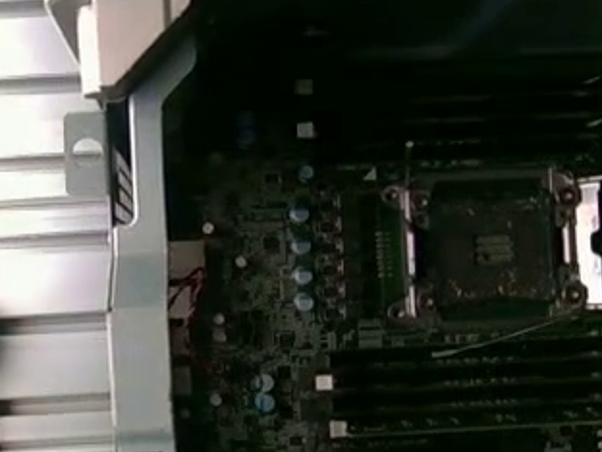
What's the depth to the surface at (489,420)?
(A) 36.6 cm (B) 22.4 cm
(A)
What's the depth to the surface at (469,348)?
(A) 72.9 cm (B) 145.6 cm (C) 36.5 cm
(C)
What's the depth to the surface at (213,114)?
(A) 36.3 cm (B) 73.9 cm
(A)
